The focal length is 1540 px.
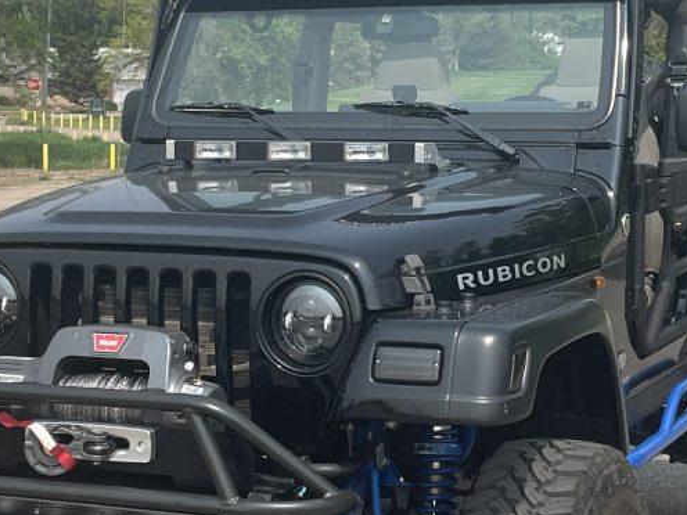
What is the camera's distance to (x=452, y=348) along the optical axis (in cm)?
334

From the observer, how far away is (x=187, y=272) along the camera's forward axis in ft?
11.6

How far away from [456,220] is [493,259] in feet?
0.44

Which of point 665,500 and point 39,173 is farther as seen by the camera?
point 39,173

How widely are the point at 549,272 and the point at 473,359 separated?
833 mm

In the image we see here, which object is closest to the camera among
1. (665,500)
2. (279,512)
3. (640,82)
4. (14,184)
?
(279,512)

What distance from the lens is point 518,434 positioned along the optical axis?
4.09 metres

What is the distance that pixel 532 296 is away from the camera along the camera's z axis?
3828 millimetres

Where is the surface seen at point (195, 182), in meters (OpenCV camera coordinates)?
(-0.43, -0.22, 4.47)

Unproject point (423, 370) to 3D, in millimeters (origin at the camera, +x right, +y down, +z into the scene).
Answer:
(170, 242, 3317)

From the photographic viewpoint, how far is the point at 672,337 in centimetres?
507

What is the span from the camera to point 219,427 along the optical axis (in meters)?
3.29

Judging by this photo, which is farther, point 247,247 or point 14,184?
point 14,184

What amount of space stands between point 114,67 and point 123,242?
72.0 meters

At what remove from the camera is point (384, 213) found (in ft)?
12.7

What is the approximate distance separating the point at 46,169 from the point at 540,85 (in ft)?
84.2

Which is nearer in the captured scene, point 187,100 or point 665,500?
point 187,100

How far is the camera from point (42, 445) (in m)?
3.35

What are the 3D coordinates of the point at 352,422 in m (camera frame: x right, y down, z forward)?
(0.02, 0.38, 3.57)

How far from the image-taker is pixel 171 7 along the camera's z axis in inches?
212

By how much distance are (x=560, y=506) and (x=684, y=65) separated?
7.22ft

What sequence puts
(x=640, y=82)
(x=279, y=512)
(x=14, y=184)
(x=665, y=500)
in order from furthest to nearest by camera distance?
(x=14, y=184) → (x=665, y=500) → (x=640, y=82) → (x=279, y=512)

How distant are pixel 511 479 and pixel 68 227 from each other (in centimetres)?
121
